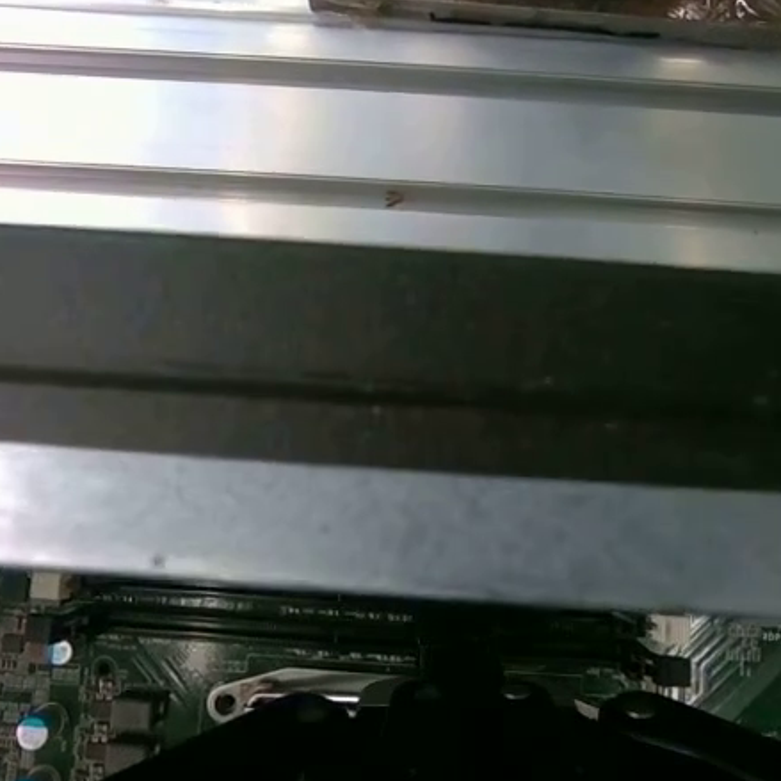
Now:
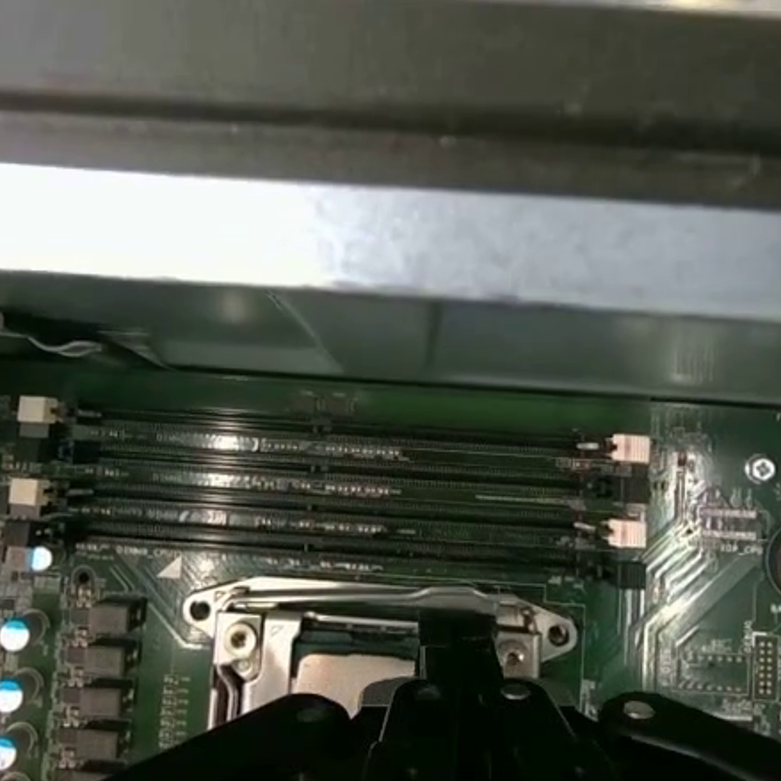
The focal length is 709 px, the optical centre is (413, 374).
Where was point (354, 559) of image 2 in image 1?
[386, 650]
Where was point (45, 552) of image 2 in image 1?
[65, 645]
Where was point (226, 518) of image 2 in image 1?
[252, 607]
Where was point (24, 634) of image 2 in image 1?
[42, 733]
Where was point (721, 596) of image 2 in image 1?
[764, 688]
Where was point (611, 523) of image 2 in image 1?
[654, 618]
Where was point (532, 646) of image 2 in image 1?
hidden
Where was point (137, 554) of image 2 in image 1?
[161, 643]
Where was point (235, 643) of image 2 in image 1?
hidden
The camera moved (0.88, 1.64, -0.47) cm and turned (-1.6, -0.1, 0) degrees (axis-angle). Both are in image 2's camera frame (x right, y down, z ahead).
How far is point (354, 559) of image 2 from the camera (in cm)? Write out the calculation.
Same point in image 1: (386, 650)
Lens distortion: small
Without the rotation = (386, 650) rotated by (1.6, 0.1, 0) degrees = (388, 627)
Shift in y = 627 - 559 = 68 px
Pixels from centre = 627 - 374 = 253 px
Depth = (focal length * move down - pixels from centre * move ahead) / shift = (709 * 1.64 - 253 * (-0.47)) / 68 = (1162.76 - (-118.91)) / 68 = 1281.67 / 68 = 18.8 cm
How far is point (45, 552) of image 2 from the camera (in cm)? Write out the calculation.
Same point in image 1: (65, 645)
Lens distortion: small
Without the rotation = (65, 645) rotated by (1.6, 0.1, 0) degrees = (70, 622)
Shift in y = 622 - 552 = 70 px
Pixels from centre = 622 - 374 = 248 px
Depth = (focal length * move down - pixels from centre * move ahead) / shift = (709 * 1.64 - 248 * (-0.47)) / 70 = (1162.76 - (-116.56)) / 70 = 1279.32 / 70 = 18.3 cm
